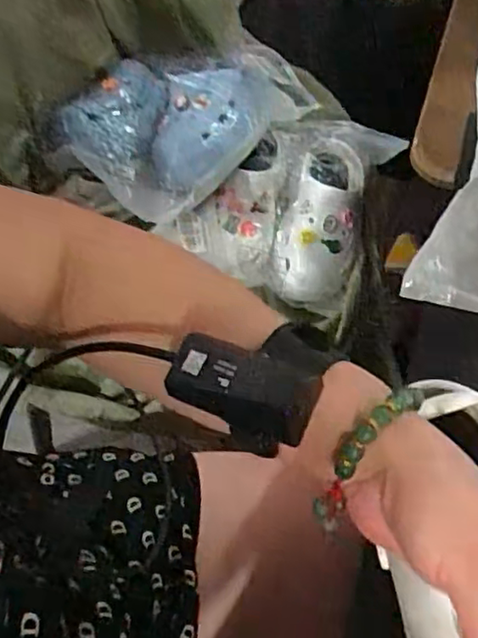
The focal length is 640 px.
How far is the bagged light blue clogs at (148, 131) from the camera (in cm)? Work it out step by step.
Edge pixels: (122, 205), (259, 69)
Actual size ≈ 25.7 cm
Size in pixels = √((259 - 122)² + (205 - 69)²) = 193 px
Depth = focal length · actual size / size in pixels = 640 · 25.7 / 193 = 85.2 cm
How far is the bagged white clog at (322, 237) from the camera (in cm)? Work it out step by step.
Edge pixels: (336, 139), (303, 308)
Actual size ≈ 23.8 cm
Size in pixels = √((336 - 303)² + (308 - 139)²) = 172 px
Depth = focal length · actual size / size in pixels = 640 · 23.8 / 172 = 88.6 cm
